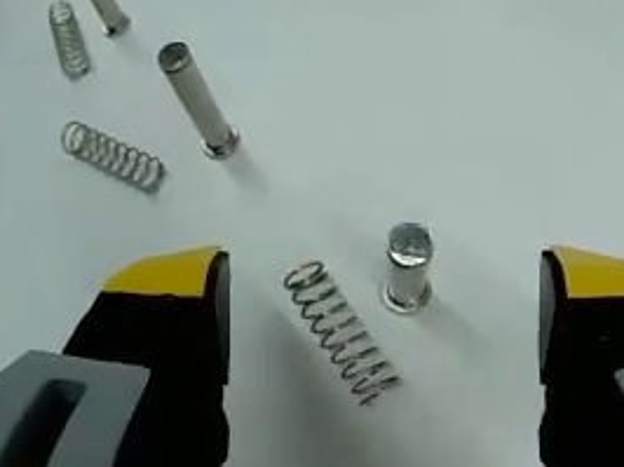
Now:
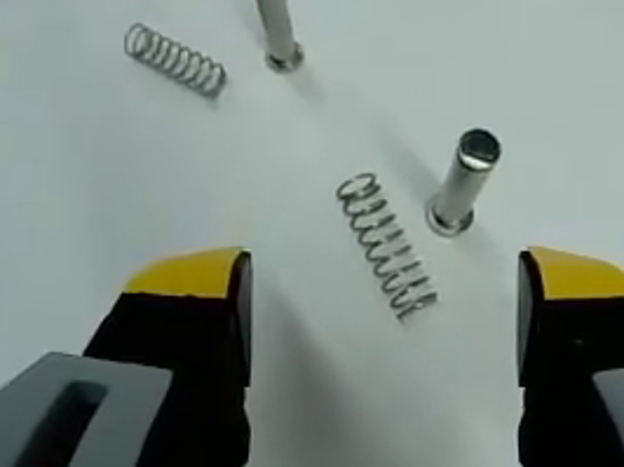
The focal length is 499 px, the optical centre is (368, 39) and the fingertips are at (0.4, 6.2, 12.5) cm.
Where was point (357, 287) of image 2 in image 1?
[316, 374]
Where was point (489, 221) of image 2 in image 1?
[445, 294]
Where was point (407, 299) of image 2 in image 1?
[367, 385]
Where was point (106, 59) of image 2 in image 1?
[50, 157]
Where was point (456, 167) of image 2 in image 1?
[390, 261]
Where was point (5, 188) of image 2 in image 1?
out of view
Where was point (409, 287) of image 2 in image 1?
[368, 373]
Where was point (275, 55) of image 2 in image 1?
[211, 142]
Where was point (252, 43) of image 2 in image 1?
[187, 130]
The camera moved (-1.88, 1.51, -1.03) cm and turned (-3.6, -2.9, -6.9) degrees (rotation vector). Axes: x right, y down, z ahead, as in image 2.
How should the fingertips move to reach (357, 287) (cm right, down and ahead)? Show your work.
In image 1: (316, 374)
Lens distortion: too large to triangulate
Depth ≈ 15.3 cm
Right of the camera ≈ -0.4 cm
Down from the camera ≈ 8.3 cm
From the fingertips = (right, down, depth) − fingertips = (-0.4, 8.3, 15.3) − (0.4, 6.2, 12.5) = (-0.8, 2.1, 2.8) cm
Between the fingers? no
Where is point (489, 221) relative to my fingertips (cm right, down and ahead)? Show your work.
In image 1: (445, 294)
Lens distortion: too large to triangulate
Depth ≈ 16.7 cm
Right of the camera ≈ 4.3 cm
Down from the camera ≈ 6.5 cm
From the fingertips = (right, down, depth) − fingertips = (4.3, 6.5, 16.7) − (0.4, 6.2, 12.5) = (3.9, 0.3, 4.2) cm
Between the fingers? no
